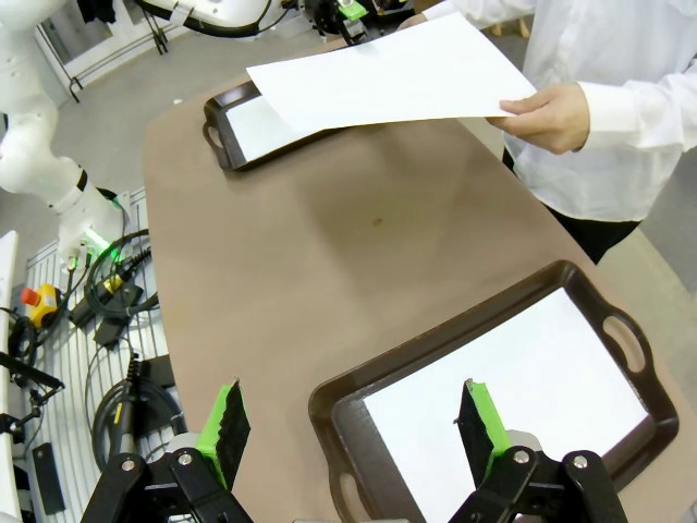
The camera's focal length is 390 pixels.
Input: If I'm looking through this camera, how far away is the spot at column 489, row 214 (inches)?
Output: 22.0 in
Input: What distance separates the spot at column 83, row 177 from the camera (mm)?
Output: 707 mm
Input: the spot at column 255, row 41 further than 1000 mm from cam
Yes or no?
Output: yes
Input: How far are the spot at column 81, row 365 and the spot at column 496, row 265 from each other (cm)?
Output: 82.5 cm
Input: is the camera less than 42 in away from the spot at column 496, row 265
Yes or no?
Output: yes
